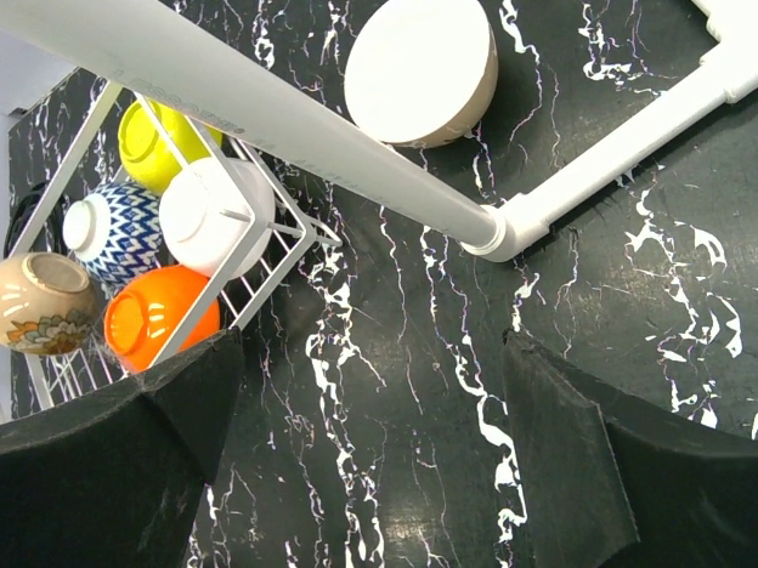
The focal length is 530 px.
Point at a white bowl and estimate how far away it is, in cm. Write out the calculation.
Pixel: (203, 233)
Opposite edges: (169, 248), (256, 169)
Apparent size = √((256 − 169)² + (248 − 169)²) = 118 px
Real size ≈ 9.9 cm
Depth = focal length × real size / apparent size = 530 × 9.9 / 118 = 44.5 cm
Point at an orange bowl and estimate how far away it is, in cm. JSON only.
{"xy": [153, 301], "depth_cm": 44.2}
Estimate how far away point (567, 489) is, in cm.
9.6
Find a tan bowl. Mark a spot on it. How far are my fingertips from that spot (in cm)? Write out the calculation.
Where the fingertips would meet: pixel (367, 344), depth ≈ 14.9 cm
Tan bowl: pixel (32, 295), depth ≈ 49.2 cm
Forward = object depth − fingertip depth = 49.2 − 14.9 = 34.3 cm
Right of the fingertips ≈ -33.5 cm
Down from the fingertips ≈ -0.5 cm
Straight-line distance = √(forward² + right² + down²) = √(34.3² + (-33.5)² + (-0.5)²) = 47.9 cm
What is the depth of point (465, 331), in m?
0.393
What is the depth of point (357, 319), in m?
0.446
